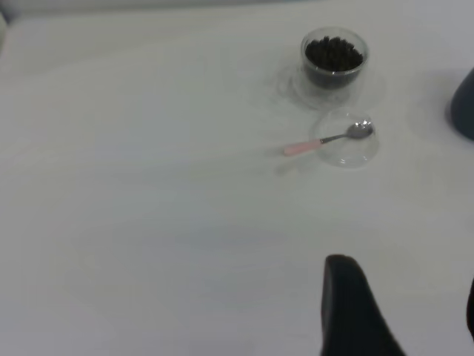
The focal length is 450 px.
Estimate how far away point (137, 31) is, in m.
0.700
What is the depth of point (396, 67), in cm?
66.5
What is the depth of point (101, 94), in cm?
63.7
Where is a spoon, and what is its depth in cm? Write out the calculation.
Location: (361, 130)
Endpoints: (283, 153), (372, 126)
Apparent size = sqrt((372 - 283)**2 + (153 - 126)**2) = 93 px
Real size ~ 12.7 cm
Distance from the camera = focal length * real size / apparent size = 450 * 12.7 / 93 = 61.5 cm
